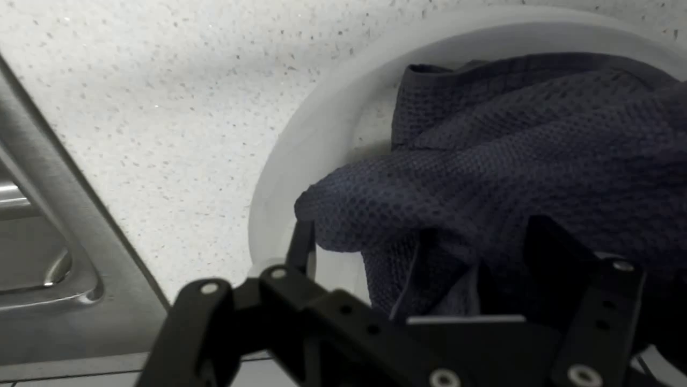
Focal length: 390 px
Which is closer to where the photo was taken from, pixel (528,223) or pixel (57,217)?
pixel (528,223)
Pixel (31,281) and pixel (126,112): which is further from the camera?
pixel (31,281)
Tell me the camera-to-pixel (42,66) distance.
about 20.8 centimetres
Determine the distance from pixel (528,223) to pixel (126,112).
about 21.7 centimetres
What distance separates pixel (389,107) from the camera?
about 22.5 centimetres
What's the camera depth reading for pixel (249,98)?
about 22.1 centimetres
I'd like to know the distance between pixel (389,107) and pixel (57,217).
about 24.1 centimetres
